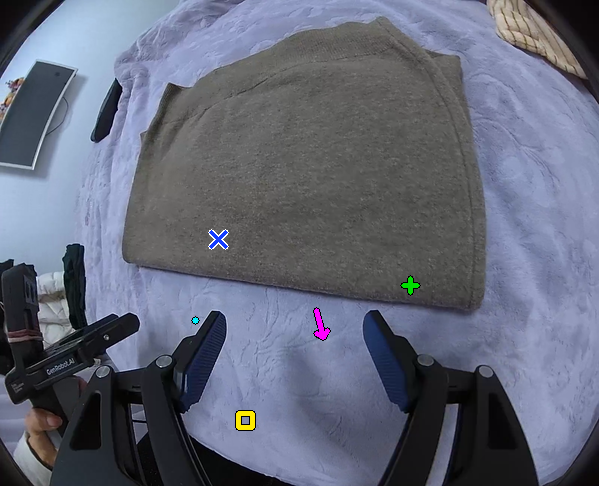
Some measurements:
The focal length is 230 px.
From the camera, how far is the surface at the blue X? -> ~208 millimeters.
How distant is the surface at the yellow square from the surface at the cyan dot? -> ~118 millimeters.
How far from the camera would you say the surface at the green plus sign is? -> ~137 millimeters.
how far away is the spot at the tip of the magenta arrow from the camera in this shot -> ~161 millimeters.
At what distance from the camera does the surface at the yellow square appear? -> ~184 millimeters.
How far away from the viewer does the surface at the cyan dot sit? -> ~223 millimeters.
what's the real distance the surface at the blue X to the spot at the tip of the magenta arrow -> ~128 millimeters.
